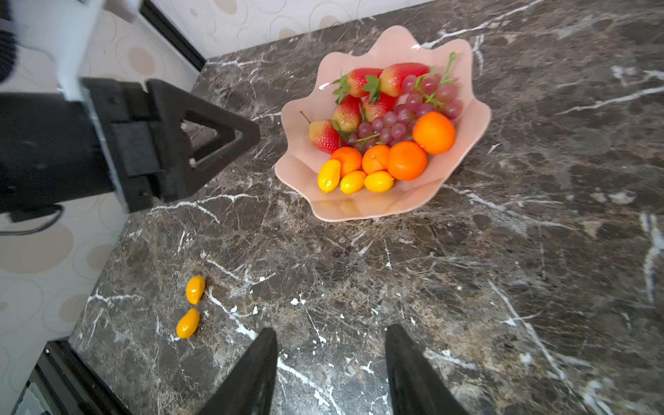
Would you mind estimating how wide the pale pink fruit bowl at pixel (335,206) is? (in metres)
approximately 0.238 meters
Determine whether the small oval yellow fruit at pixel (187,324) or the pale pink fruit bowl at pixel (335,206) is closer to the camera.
the pale pink fruit bowl
